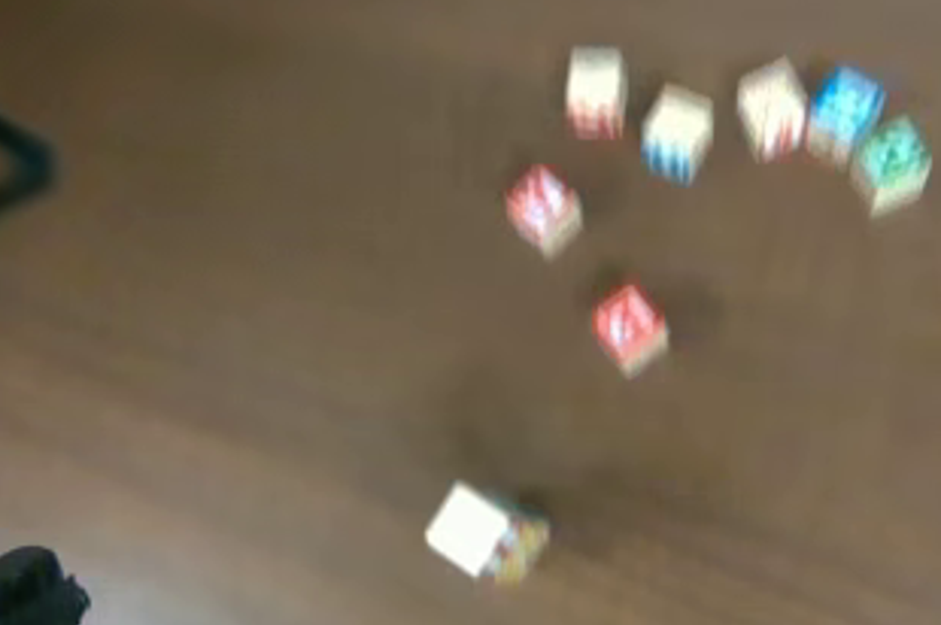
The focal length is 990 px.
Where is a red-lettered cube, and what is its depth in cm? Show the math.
Pixel: (626, 323)
Endpoints: (607, 302), (654, 358)
Apparent size = sqrt((654 - 607)^2 + (358 - 302)^2) = 73 px
Physical size: about 4.0 cm
Depth = focal length * physical size / apparent size = 990 * 4.0 / 73 = 54.2 cm
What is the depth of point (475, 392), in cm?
57.0
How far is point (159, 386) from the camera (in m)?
0.619
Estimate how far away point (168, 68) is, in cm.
71.5
